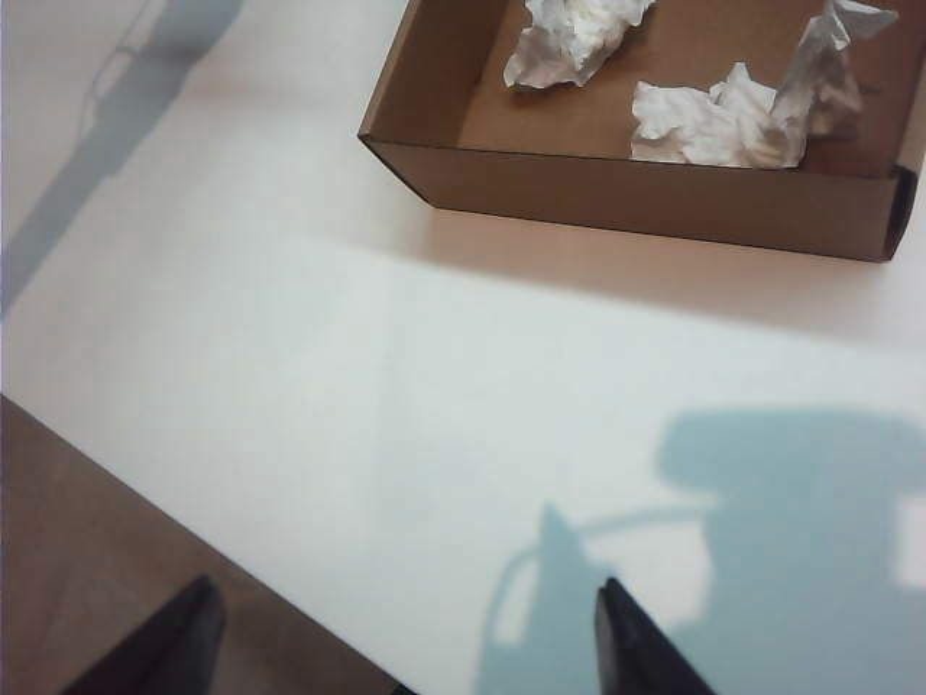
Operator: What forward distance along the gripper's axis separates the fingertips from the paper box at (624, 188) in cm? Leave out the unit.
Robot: 17.7
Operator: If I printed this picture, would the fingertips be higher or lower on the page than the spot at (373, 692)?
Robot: higher
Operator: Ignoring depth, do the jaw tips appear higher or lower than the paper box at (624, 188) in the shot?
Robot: lower
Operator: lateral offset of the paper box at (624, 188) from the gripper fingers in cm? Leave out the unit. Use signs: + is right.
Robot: 6.2
